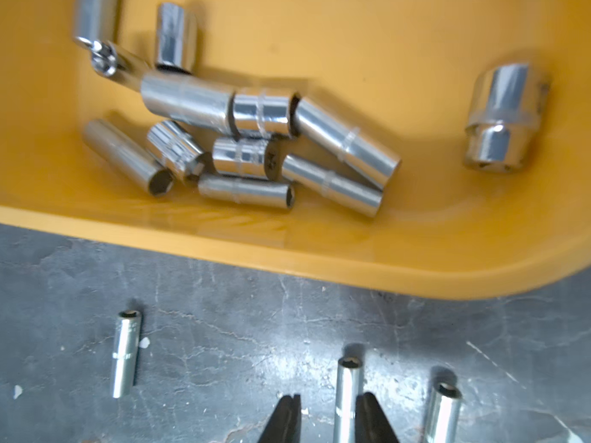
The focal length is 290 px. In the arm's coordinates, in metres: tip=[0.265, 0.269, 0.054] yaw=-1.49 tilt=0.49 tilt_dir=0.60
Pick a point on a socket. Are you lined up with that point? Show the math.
Socket: at (346, 387)
Going straight down, the gripper lands at: (350, 357)
Gap right in the image ≈ -0.001 m
Gap up in the image ≈ -0.011 m
Image right, in the arm's axes = (cos(yaw), sin(yaw)) = (cos(-1.49), sin(-1.49)) = (0.081, -0.997)
Image up, in the arm's axes = (-sin(yaw), cos(yaw)) = (0.997, 0.081)
Move = gap right × image right + gap up × image up = -0.001 × (0.081, -0.997) + (-0.011) × (0.997, 0.081) = (-0.011, 0.000) m
Goal = tip + move = (0.265, 0.269) + (-0.011, 0.000) = (0.254, 0.269) m
Distance to move = √((-0.011)² + 0.000²) = 0.011 m
Lined up (within 0.02 m)? 0.011 < 0.02, so yes
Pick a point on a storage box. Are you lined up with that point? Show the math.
Storage box: at (323, 260)
Going straight down, the gripper lands at: (350, 357)
Gap right in the image ≈ 0.004 m
Gap up in the image ≈ 0.048 m
Image right, in the arm's axes = (cos(yaw), sin(yaw)) = (cos(-1.49), sin(-1.49)) = (0.081, -0.997)
Image up, in the arm's axes = (-sin(yaw), cos(yaw)) = (0.997, 0.081)
Move = gap right × image right + gap up × image up = 0.004 × (0.081, -0.997) + 0.048 × (0.997, 0.081) = (0.048, 0.000) m
Goal = tip + move = (0.265, 0.269) + (0.048, 0.000) = (0.313, 0.269) m
Distance to move = √(0.048² + 0.000²) = 0.048 m
Lined up (within 0.02 m)? 0.048 ≥ 0.02, so no
